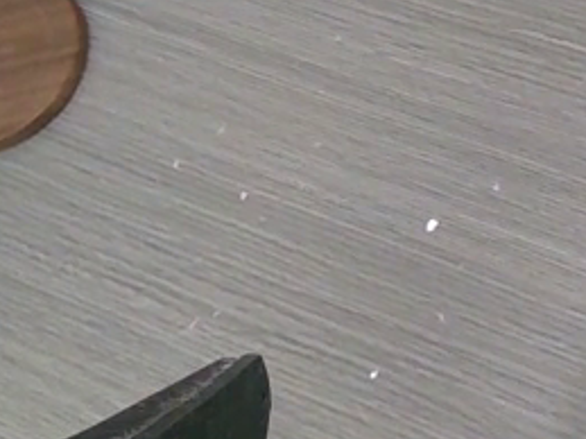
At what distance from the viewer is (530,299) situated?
36.0 cm

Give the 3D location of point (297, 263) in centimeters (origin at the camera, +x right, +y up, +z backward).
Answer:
(0.4, -1.8, -39.9)

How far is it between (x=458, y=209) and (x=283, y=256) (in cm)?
7.2

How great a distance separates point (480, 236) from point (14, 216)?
0.657 ft

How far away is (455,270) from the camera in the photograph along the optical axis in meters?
0.375

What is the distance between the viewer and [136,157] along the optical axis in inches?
17.39

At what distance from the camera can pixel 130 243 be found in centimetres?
42.9

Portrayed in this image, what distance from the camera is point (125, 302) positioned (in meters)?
0.420

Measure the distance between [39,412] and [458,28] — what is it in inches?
8.96

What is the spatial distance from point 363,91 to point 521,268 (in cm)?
10.3

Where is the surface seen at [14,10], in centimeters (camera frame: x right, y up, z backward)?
(-11.7, 9.1, -48.3)

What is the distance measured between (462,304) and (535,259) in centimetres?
3.3

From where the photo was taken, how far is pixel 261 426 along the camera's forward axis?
0.507 feet

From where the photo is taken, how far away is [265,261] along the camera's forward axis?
0.404 metres

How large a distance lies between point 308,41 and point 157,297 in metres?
0.124

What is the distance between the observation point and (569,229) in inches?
14.31

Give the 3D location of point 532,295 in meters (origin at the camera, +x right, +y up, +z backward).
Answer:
(0.090, -0.028, -0.360)

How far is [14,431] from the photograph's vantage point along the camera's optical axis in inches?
16.45
